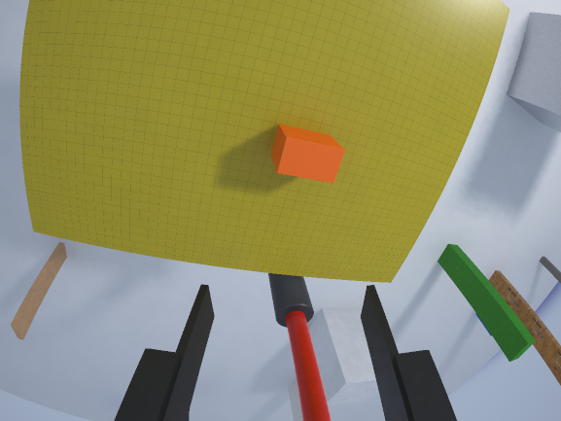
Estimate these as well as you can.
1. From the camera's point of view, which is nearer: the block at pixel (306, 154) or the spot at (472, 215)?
The block at pixel (306, 154) sits closer.
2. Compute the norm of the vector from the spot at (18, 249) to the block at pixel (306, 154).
Best guess: 197.5 cm.
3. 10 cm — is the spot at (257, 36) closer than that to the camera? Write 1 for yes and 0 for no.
0
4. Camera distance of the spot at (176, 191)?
The spot at (176, 191) sits about 47.0 cm away.
